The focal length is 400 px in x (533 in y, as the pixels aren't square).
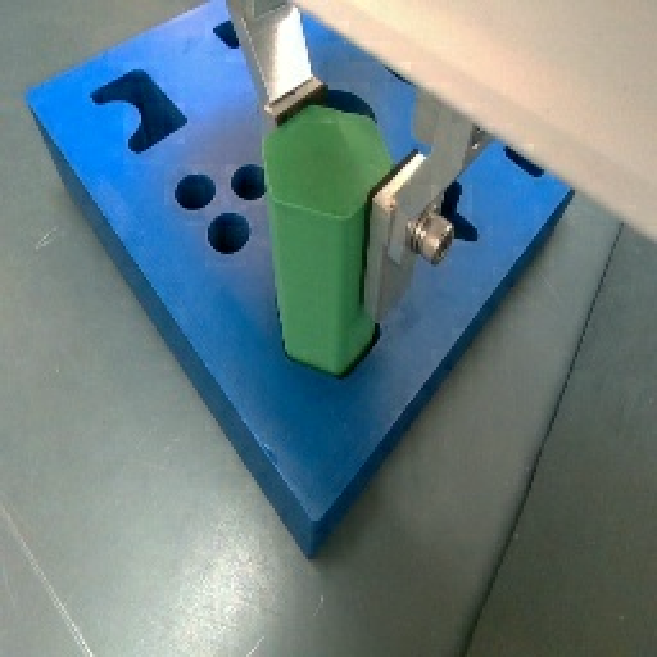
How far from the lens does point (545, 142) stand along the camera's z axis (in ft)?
0.214

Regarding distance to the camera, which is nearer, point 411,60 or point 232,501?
point 411,60

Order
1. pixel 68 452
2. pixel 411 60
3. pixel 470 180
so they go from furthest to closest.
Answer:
pixel 470 180, pixel 68 452, pixel 411 60

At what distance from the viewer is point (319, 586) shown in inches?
6.75

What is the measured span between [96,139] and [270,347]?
0.439 ft

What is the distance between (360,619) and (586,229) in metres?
0.240

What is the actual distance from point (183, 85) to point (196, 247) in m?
0.097

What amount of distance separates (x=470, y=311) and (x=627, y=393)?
8.2 cm

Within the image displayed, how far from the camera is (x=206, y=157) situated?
0.677 feet

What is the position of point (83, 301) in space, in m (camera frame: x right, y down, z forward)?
(-0.133, -0.011, 0.223)

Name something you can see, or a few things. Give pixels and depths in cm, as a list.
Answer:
- board (152, 193): 19.4 cm

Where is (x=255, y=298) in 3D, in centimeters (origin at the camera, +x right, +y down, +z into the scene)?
(-2.7, -0.9, 16.7)

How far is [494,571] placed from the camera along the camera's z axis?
0.178 m

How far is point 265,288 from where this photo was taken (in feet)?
0.556

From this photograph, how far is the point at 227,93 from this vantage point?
0.749 feet

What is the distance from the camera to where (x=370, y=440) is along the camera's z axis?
0.153m

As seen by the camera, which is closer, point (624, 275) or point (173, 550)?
point (173, 550)

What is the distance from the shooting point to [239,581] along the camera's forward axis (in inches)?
6.71
